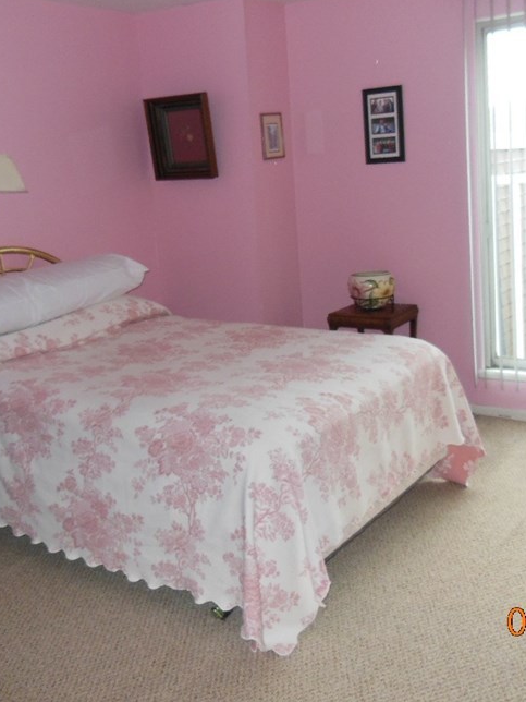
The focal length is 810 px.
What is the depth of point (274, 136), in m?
4.736
